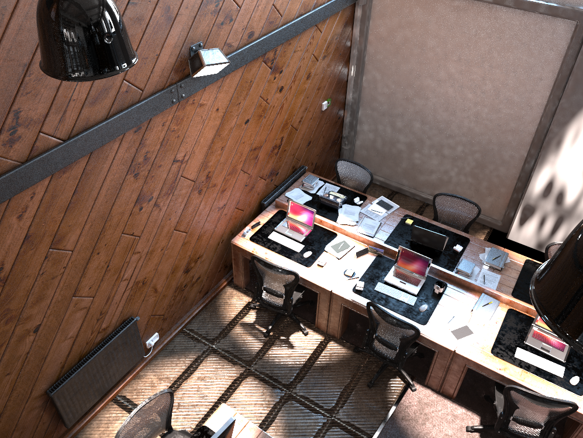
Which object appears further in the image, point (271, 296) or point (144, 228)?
point (271, 296)

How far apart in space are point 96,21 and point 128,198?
2414 millimetres

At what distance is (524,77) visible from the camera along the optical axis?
245 inches

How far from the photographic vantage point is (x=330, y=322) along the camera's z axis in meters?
5.88

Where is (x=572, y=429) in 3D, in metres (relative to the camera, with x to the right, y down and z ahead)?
(2.63, 1.96, 4.83)

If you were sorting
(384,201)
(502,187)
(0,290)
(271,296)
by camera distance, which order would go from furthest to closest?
(502,187) > (384,201) > (271,296) > (0,290)

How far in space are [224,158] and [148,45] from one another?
1.70 m

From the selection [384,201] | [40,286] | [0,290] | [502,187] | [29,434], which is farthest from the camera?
[502,187]

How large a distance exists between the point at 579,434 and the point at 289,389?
2.76m

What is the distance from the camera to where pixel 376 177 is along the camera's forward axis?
8.23m

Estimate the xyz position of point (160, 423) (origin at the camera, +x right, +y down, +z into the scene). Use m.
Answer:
(-1.12, 1.75, 4.43)

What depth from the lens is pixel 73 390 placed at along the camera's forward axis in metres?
4.71

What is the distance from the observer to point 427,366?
5719 millimetres

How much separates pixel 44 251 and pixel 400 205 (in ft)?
17.5

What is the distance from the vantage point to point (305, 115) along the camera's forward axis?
6783 millimetres

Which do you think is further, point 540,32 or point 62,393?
point 540,32

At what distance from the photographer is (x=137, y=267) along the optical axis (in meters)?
4.97

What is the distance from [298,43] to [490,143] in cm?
293

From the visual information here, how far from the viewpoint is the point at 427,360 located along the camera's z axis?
577 centimetres

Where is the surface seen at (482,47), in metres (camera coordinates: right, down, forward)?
(2.33, -2.09, 6.29)

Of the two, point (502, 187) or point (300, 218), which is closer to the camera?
point (300, 218)

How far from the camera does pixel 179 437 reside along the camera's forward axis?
4.56m

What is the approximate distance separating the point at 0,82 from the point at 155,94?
129 centimetres
